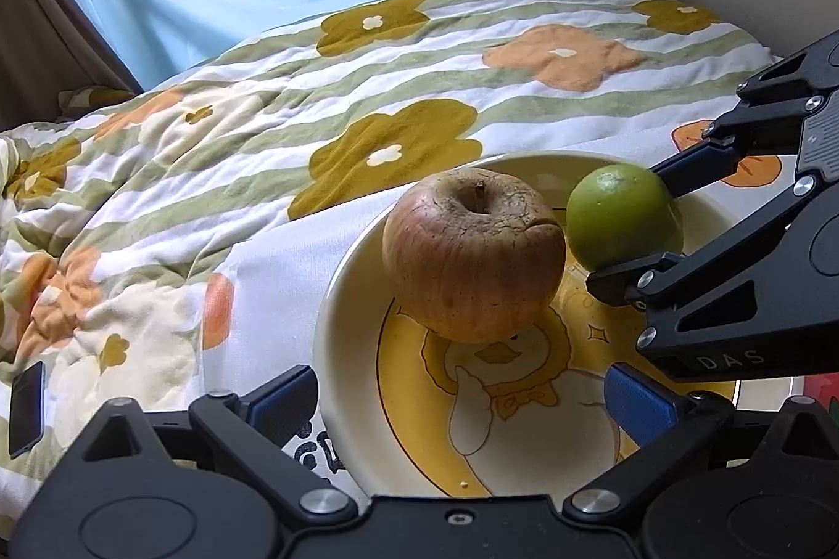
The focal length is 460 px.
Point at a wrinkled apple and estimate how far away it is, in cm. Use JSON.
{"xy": [474, 252], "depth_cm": 15.7}
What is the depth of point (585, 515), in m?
0.06
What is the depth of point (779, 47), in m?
0.86
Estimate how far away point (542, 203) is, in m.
0.18
